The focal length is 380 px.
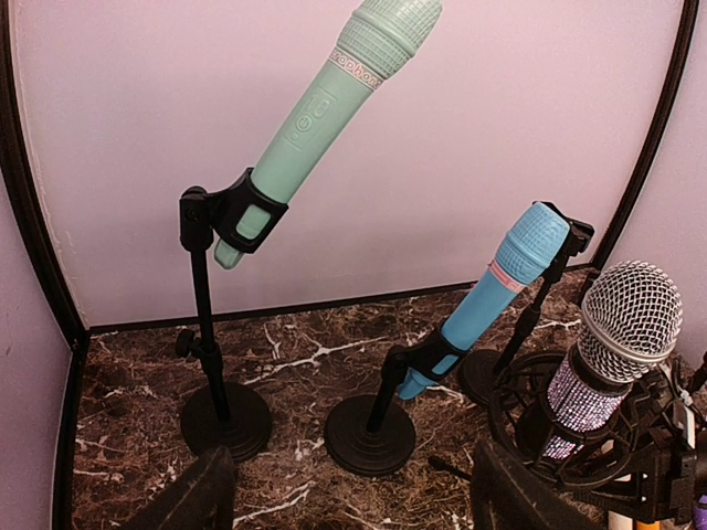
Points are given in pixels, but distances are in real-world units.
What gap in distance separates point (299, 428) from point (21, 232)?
1.464 feet

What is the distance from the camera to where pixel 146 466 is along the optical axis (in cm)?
35.5

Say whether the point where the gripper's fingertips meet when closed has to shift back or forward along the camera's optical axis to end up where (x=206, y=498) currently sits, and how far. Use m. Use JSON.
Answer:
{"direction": "back", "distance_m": 0.022}

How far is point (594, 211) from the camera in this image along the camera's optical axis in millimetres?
766

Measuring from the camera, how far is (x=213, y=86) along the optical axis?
15.44 inches

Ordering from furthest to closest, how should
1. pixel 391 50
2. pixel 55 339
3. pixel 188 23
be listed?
pixel 55 339, pixel 188 23, pixel 391 50

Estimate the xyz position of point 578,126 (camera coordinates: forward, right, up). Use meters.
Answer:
(0.595, 0.447, 0.267)

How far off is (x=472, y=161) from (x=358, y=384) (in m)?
0.39

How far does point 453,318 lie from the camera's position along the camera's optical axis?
32.4cm

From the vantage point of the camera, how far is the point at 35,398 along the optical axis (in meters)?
0.35

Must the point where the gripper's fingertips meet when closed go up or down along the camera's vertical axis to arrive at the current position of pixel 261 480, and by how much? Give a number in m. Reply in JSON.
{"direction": "down", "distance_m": 0.185}

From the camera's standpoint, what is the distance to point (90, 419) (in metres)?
0.38

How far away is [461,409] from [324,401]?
18.8 cm

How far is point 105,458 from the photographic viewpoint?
34.8 centimetres

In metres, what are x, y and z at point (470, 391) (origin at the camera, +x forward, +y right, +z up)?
(0.493, 0.177, -0.175)

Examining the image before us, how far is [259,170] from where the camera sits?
0.23 metres

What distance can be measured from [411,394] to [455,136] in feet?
1.25

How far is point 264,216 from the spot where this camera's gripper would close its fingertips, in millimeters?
182

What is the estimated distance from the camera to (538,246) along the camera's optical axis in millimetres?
266

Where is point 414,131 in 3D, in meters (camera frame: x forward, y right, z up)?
(0.512, 0.101, 0.192)

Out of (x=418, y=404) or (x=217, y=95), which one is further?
(x=418, y=404)

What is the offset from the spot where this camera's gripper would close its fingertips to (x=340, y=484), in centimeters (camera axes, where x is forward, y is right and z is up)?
(28.7, -0.6, -19.1)

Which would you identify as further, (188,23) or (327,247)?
(327,247)

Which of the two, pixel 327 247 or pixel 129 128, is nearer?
pixel 129 128

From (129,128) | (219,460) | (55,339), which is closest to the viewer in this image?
(219,460)

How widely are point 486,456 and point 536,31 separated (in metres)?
0.62

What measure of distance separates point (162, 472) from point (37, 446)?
0.554 ft
